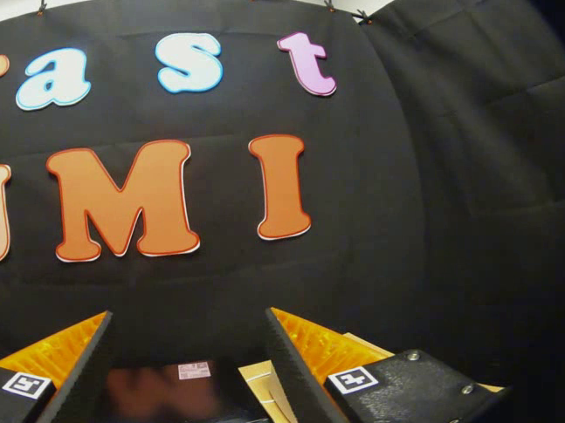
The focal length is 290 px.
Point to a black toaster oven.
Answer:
(178, 419)

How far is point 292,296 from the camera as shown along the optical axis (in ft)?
2.372

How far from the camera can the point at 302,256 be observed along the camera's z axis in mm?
737

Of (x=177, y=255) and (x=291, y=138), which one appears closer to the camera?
(x=177, y=255)

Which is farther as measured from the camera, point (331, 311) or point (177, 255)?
point (331, 311)

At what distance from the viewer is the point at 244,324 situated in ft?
2.188

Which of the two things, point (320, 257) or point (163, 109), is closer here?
point (163, 109)

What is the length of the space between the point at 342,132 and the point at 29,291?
0.991 meters

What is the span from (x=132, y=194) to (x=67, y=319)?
0.397m

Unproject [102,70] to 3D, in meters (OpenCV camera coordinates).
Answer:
(-0.437, -0.434, 0.551)

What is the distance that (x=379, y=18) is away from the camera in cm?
97.7

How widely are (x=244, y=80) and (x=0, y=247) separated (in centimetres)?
82.4

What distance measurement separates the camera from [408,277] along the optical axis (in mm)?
909

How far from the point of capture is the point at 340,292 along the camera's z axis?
0.786m

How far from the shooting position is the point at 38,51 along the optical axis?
465 millimetres

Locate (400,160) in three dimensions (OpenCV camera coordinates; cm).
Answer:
(42.1, -18.9, 92.2)

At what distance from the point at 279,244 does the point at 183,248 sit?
0.766 ft

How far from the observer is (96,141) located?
0.543m
